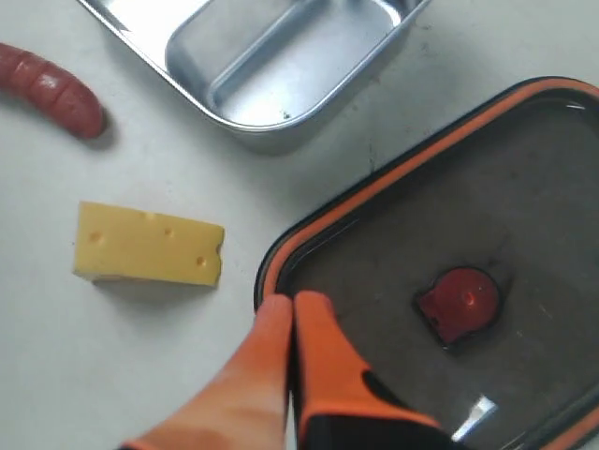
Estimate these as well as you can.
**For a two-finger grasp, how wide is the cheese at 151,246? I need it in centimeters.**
Probably around 3.3 centimeters.

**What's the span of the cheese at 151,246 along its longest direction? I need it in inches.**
Around 2.8 inches, longest side.

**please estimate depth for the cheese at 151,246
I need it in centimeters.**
Roughly 22.4 centimeters.

